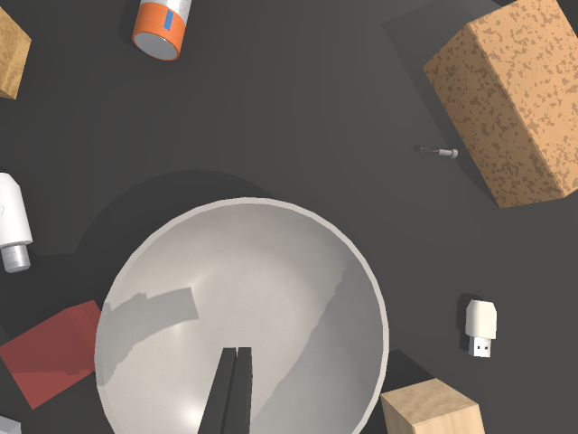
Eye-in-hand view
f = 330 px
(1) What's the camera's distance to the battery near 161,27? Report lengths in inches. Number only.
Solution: 7.1
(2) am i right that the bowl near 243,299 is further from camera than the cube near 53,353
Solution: yes
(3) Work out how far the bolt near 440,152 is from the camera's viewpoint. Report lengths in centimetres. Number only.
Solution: 22.3
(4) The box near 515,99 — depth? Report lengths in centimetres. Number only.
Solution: 18.7
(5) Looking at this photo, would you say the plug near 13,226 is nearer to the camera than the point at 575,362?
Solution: yes
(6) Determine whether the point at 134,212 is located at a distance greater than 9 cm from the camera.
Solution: yes
